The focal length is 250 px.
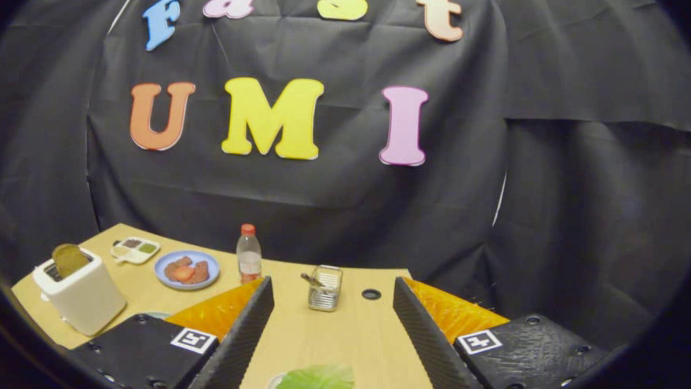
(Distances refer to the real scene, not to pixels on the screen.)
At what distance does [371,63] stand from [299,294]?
0.881 m

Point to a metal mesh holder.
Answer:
(330, 290)

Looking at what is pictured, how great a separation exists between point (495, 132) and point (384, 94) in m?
0.452

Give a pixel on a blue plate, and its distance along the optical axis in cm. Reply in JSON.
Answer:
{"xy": [168, 280], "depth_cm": 52.9}

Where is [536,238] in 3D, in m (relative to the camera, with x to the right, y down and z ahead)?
(0.629, 0.189, 0.645)

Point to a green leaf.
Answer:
(317,387)

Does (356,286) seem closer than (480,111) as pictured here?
Yes

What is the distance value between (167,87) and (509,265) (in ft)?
4.925

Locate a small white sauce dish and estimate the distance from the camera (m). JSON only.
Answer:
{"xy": [135, 249], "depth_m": 0.601}

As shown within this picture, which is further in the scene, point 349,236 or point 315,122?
point 349,236

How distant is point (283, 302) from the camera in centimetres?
59.5

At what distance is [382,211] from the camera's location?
3.068ft

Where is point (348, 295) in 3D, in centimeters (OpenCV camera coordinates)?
(0.9, 32.8, 66.5)

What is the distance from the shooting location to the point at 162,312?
41.5cm

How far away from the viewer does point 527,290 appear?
0.624 meters

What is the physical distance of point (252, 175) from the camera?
87.2 centimetres

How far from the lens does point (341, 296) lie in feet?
2.138

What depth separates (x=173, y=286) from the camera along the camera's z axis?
1.671ft

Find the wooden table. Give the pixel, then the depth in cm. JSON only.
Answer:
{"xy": [348, 343], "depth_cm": 46.3}

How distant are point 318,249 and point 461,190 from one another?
598 mm

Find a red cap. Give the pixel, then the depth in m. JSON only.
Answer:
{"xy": [248, 229], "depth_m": 0.564}

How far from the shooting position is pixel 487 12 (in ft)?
2.182

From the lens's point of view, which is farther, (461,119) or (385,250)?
(385,250)
